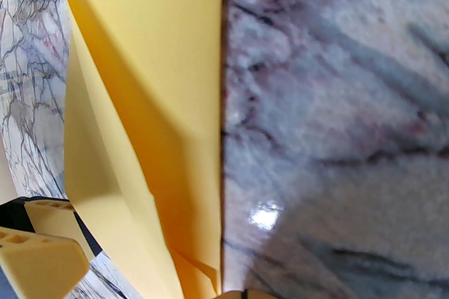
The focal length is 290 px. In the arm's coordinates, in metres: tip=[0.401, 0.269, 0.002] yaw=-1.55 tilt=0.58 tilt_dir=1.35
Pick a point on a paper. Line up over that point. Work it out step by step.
Paper: at (143, 111)
Where the gripper would land: (253, 280)
Error right in the image: about -0.040 m
Error up in the image: about 0.055 m
Image right, in the arm's axes = (cos(yaw), sin(yaw)) = (cos(-1.55), sin(-1.55)) = (0.021, -1.000)
Image up, in the arm's axes = (-sin(yaw), cos(yaw)) = (1.000, 0.021)
Move = error right * image right + error up * image up = -0.040 * (0.021, -1.000) + 0.055 * (1.000, 0.021) = (0.054, 0.041) m
New position = tip + move = (0.401, 0.269) + (0.054, 0.041) = (0.455, 0.310) m
Length of the move = sqrt(0.054^2 + 0.041^2) = 0.068 m
Already lined up (within 0.02 m)? 0.068 >= 0.02, so no
